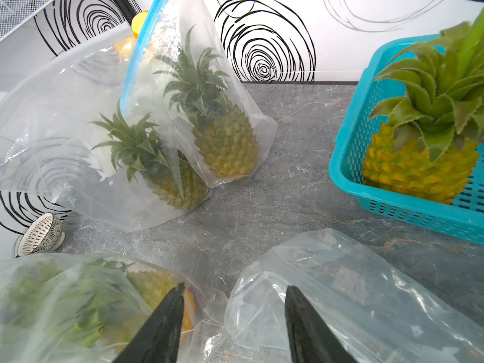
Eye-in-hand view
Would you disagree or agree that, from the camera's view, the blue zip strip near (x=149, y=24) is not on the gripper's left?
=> Disagree.
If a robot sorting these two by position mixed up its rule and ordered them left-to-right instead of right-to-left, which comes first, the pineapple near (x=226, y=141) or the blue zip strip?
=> The blue zip strip.
